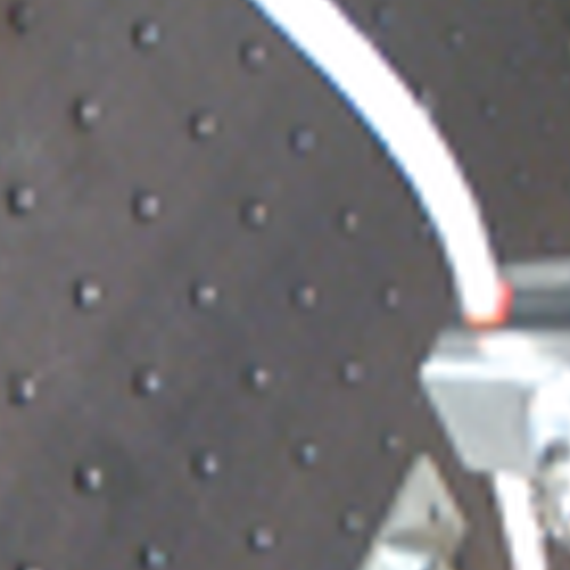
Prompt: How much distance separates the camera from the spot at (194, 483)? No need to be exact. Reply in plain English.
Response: Looks like 238 mm.

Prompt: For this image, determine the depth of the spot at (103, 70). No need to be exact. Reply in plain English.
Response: The camera is 225 mm from the spot at (103, 70).

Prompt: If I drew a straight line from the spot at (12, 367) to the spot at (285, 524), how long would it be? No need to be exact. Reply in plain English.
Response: Around 92 mm, point to point.

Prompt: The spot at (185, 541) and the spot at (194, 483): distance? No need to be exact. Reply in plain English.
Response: 12 mm

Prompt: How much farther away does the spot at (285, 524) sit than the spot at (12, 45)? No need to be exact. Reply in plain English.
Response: Roughly 46 mm.

